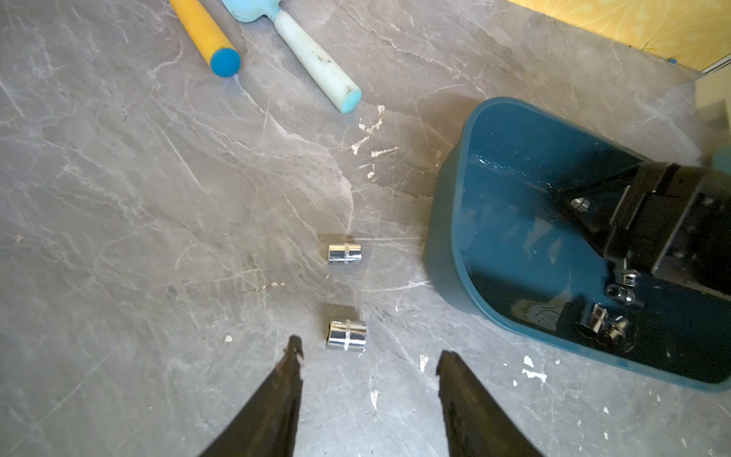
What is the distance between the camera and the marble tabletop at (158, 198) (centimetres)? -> It's 18.2 centimetres away.
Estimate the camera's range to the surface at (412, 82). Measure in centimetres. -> Roughly 26.7 centimetres from the viewpoint.
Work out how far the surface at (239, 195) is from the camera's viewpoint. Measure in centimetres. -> 19.5 centimetres.
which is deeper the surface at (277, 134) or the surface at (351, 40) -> The surface at (351, 40), I'd say.
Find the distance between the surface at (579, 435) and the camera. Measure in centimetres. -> I'd say 20.6 centimetres.
